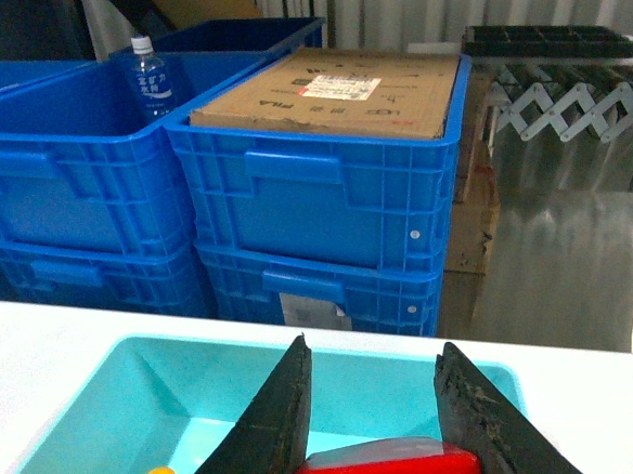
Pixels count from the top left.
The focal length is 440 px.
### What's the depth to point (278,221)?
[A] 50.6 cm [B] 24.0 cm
[A]

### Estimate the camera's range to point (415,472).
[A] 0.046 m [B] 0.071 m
[B]

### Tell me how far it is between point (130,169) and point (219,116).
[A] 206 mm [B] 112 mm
[B]

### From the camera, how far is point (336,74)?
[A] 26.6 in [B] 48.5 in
[A]

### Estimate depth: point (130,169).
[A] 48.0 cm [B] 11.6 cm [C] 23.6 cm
[A]

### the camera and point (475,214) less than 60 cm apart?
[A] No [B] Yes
[A]

